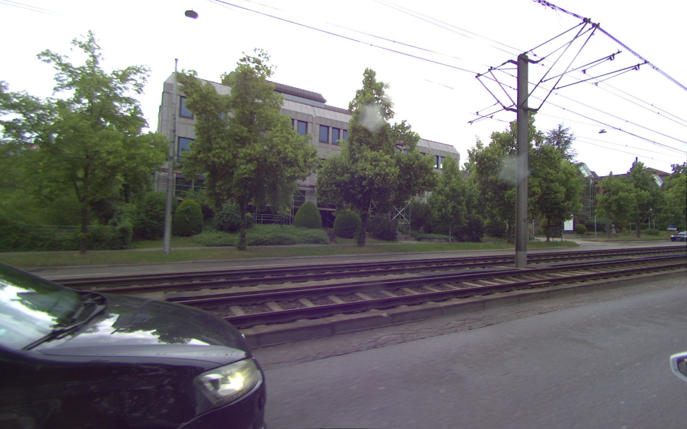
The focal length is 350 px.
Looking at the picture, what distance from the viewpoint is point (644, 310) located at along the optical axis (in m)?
6.06

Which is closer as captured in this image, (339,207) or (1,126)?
(1,126)

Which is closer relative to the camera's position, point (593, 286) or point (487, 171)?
point (593, 286)

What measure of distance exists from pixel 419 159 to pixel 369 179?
157 inches

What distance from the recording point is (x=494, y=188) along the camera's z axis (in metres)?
31.0

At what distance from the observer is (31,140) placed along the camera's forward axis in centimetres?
1530

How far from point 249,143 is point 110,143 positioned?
598cm

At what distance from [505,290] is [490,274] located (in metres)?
3.34

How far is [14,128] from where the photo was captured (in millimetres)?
14246

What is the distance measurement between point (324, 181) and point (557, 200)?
79.0ft

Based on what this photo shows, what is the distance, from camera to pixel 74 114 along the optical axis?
48.5 ft

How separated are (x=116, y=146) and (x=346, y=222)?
1843 cm

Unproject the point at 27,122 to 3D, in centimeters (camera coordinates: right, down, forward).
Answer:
(-1339, -384, 1481)

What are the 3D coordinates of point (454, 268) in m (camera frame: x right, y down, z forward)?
(3.30, 1.49, 10.70)

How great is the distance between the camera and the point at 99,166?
14625 mm

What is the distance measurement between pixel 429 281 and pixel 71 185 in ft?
53.9

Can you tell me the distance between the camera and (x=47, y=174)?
47.2ft

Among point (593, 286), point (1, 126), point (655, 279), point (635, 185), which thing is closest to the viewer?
point (593, 286)

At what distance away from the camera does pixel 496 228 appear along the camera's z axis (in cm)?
3910

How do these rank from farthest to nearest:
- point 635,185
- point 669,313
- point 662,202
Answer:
1. point 662,202
2. point 635,185
3. point 669,313

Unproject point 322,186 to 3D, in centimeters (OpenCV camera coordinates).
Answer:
(-149, -185, 2206)

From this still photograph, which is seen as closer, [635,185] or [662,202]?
[635,185]

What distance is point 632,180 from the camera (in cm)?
4806
